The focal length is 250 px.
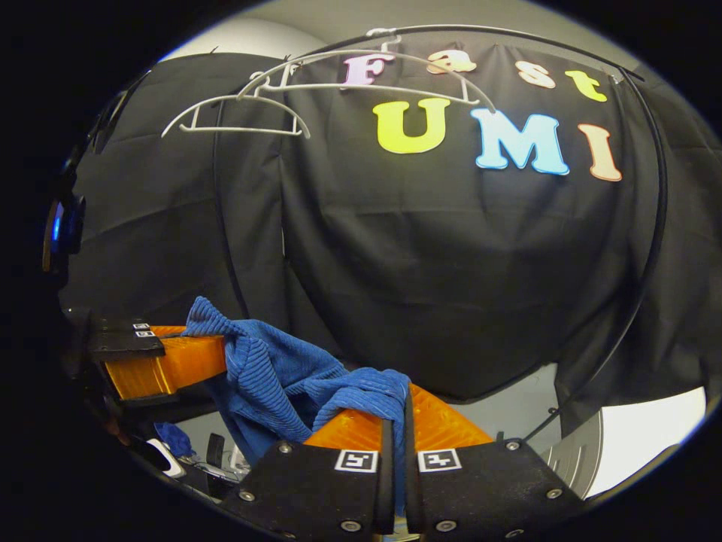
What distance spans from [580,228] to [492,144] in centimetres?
47.5

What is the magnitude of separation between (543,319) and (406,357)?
61.0cm

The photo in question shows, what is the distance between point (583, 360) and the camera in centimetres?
65.8

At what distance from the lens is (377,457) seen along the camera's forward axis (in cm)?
6.5

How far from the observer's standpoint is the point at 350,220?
37.12 inches

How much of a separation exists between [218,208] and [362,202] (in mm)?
554

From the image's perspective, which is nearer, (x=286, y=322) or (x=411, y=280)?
(x=411, y=280)

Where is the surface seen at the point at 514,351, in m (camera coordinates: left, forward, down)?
(-0.628, 0.802, 0.383)

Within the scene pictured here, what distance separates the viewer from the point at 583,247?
1.938 feet

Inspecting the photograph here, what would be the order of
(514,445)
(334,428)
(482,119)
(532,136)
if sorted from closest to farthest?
(514,445), (334,428), (532,136), (482,119)

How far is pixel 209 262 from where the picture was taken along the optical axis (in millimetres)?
872

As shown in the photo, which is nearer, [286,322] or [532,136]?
[532,136]

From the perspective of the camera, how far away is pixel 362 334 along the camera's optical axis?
1.040 m

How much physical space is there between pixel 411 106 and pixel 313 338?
127.7 cm

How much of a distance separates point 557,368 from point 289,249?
4.960 ft

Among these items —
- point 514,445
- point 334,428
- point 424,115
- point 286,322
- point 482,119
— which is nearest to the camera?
point 514,445

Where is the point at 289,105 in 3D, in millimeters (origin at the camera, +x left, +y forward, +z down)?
(414, 922, -958)

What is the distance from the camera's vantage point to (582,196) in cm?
53.9

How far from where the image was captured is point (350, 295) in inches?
40.14

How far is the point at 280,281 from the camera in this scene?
1061 mm

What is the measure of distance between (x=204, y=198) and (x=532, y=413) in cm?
175.2

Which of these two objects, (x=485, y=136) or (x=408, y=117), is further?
(x=408, y=117)

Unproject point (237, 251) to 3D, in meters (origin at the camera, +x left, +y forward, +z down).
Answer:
(0.535, 0.935, -0.098)
